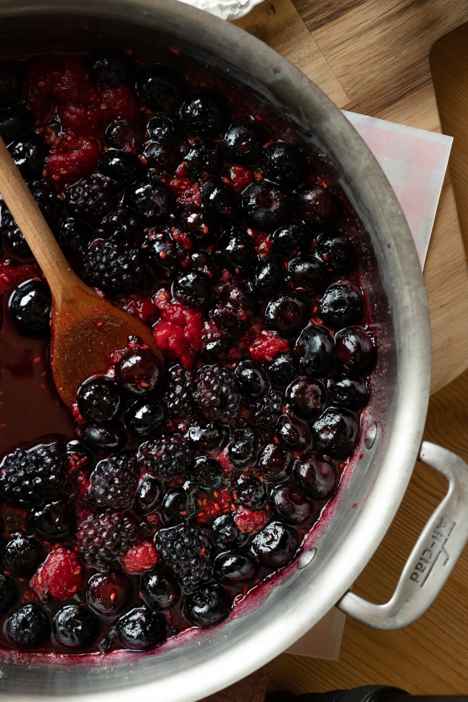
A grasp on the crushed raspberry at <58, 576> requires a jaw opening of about 0.019 meters.
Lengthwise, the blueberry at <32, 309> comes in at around 0.020 meters.
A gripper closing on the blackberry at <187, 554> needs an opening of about 0.022 meters.
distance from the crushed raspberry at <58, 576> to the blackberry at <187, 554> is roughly 0.045 meters
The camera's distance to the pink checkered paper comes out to 0.322 meters.
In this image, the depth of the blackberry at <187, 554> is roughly 0.289 meters.
